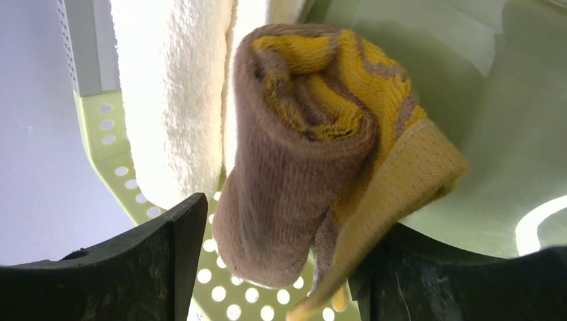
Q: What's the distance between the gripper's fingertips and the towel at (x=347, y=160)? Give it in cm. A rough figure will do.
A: 7cm
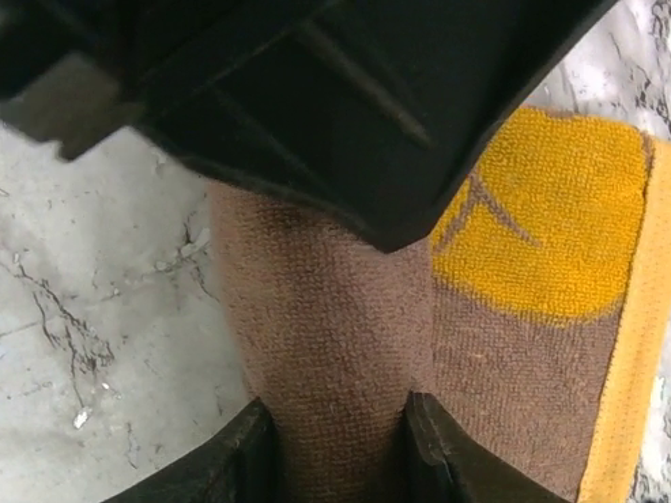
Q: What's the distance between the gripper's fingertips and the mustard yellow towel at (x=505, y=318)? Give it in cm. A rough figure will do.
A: 5cm
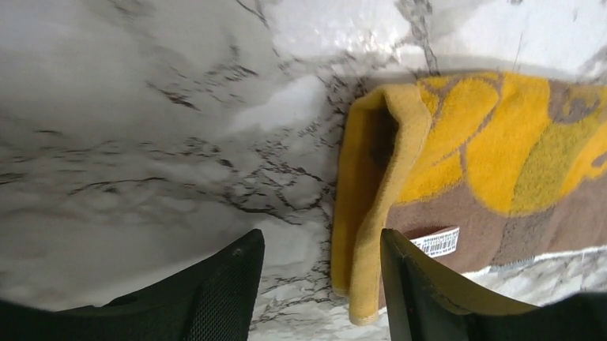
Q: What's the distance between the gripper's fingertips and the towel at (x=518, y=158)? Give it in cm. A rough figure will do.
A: 12cm
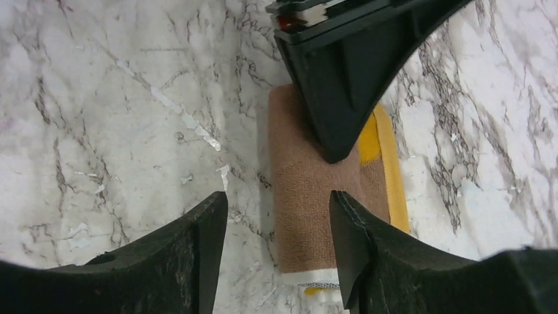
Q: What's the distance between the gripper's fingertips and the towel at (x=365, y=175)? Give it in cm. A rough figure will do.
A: 11cm
